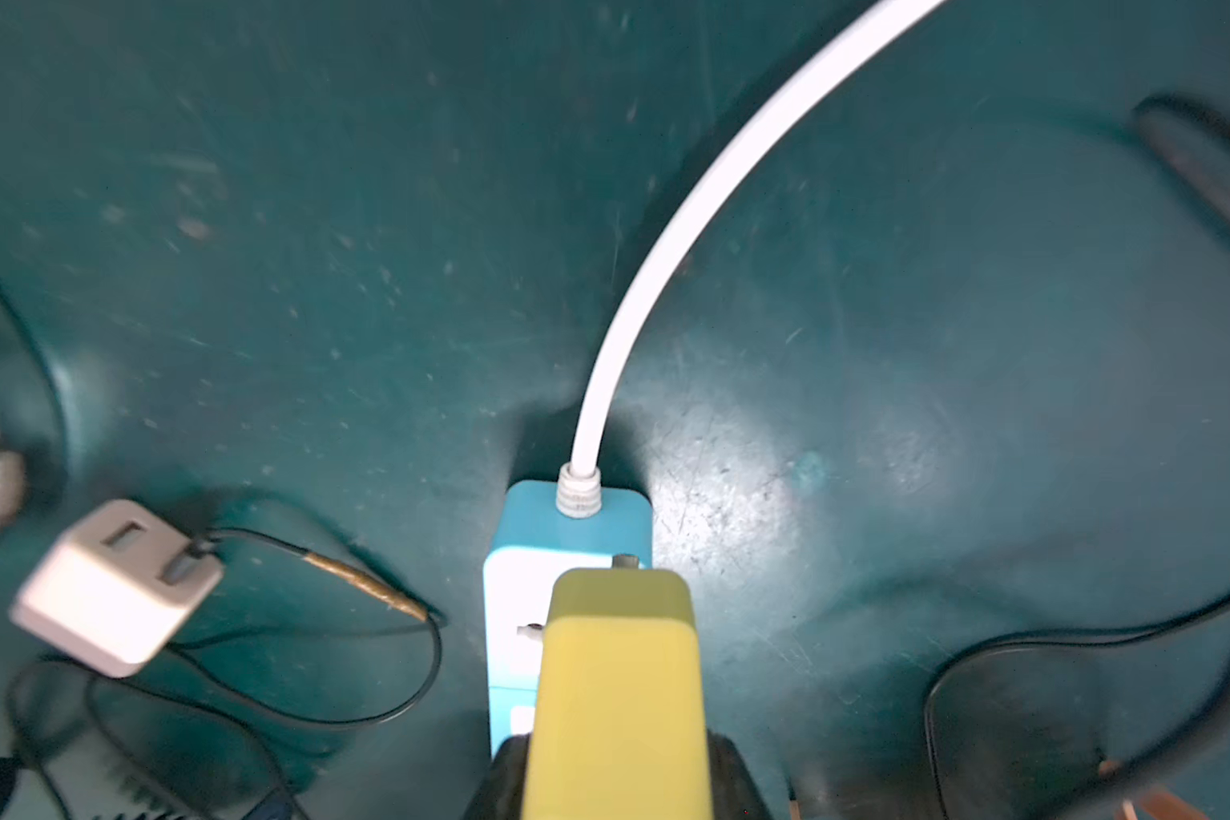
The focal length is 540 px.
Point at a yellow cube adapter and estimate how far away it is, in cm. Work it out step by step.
Position in the image: (615, 790)
Endpoints: (528, 757), (709, 764)
Apparent size = √((709 − 528)² + (764 − 757)²) = 181 px
Actual size ≈ 2.5 cm
Depth = focal length × actual size ÷ apparent size = 540 × 2.5 ÷ 181 = 7.5 cm
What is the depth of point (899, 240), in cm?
13.9
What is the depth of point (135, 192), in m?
0.14
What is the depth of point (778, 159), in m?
0.13
